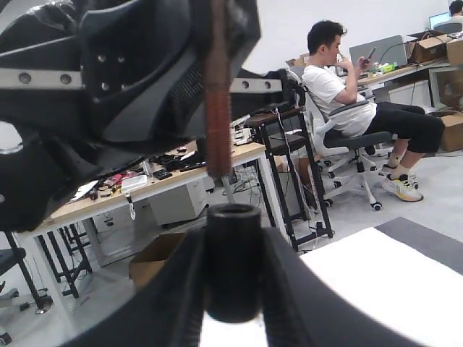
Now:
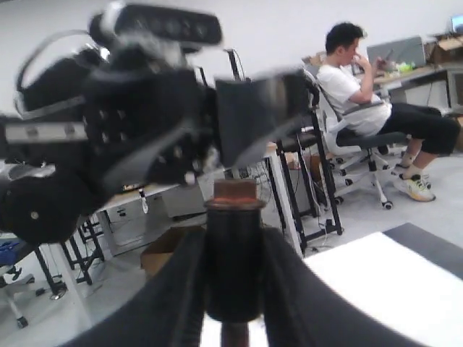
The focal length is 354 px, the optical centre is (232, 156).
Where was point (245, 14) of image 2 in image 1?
hidden
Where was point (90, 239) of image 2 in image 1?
[77, 250]
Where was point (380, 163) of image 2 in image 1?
[367, 164]
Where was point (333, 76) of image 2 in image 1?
[318, 76]
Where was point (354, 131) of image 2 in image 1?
[341, 132]
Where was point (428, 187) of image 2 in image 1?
[416, 187]
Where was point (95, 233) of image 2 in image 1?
[82, 244]
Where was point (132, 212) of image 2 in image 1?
[119, 221]
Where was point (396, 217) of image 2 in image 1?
[385, 218]
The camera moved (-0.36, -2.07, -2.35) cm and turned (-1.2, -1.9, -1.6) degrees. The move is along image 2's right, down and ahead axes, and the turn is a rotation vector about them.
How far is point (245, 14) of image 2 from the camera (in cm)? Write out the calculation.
Same point in image 1: hidden, so can't triangulate
Depth by eye ≈ 368.0 cm
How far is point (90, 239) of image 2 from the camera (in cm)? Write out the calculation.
Same point in image 1: (77, 250)
Lens distortion: small
Without the rotation = (77, 250) rotated by (1.2, 1.9, 1.6) degrees = (89, 237)
Shift in y = 237 - 239 = -2 px, too small to triangulate
Depth by eye ≈ 286.0 cm
